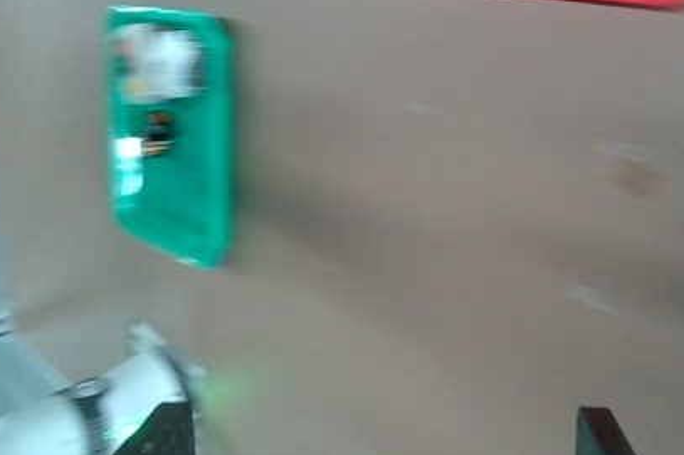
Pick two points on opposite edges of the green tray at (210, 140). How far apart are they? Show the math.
Real span ~ 33.6 cm
Edges: (169, 9), (169, 252)
Span in the image = 252 - 9 = 243 px
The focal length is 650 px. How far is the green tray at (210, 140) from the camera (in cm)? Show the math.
Depth = focal length * real span / span in the image = 650 * 33.6 / 243 = 89.9 cm
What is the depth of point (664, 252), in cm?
51.7
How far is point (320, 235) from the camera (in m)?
0.77
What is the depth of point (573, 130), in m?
0.55
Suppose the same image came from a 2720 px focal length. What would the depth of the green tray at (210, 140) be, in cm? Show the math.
Depth = focal length * real span / span in the image = 2720 * 33.6 / 243 = 376.1 cm
